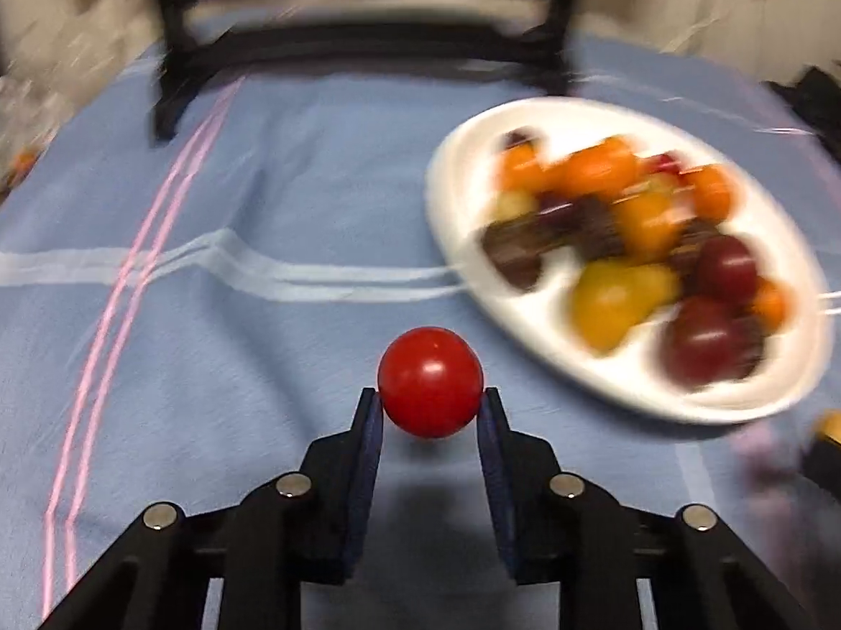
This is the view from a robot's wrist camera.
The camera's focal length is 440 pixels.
If the gripper traveled in a straight line from the camera to each object, which trip would be shorter, the dark wrinkled fruit at <510, 245> or the small glossy red cherry tomato at <430, 381>?
The small glossy red cherry tomato
If depth keying removed only the more distant of the small glossy red cherry tomato at <430, 381> and the dark wrinkled fruit at <510, 245>, would the dark wrinkled fruit at <510, 245> disappear from the picture?
Yes
